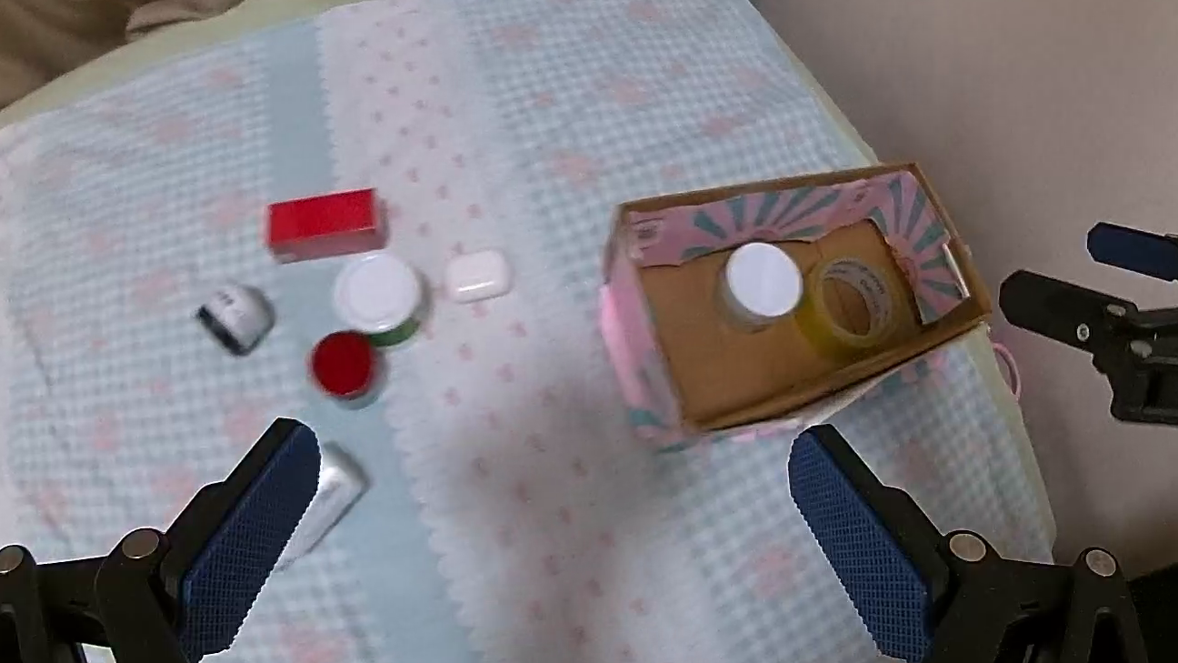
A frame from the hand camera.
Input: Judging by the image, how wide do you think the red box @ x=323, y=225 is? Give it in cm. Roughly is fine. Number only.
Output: 5
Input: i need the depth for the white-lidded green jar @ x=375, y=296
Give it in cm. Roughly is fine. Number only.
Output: 41
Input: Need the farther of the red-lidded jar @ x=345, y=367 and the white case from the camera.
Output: white case
